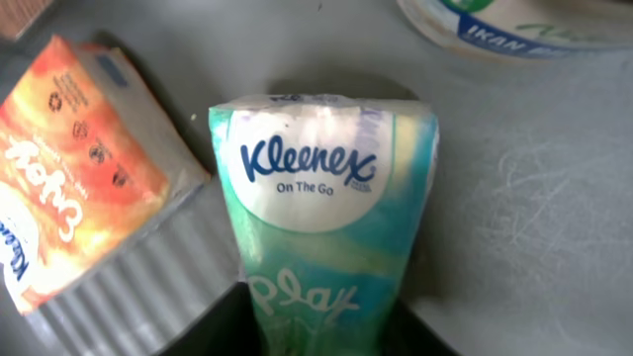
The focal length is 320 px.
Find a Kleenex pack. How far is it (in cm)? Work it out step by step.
Pixel: (326, 156)
Endpoints: (232, 225), (417, 225)
Span in pixels = 417 - 232 = 185 px
Physical span ≈ 4.0 cm
Distance from the camera = focal length * physical span / span in pixels = 320 * 4.0 / 185 = 6.9 cm
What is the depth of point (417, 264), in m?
0.101
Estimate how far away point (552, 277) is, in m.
0.092
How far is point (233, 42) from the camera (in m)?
0.096
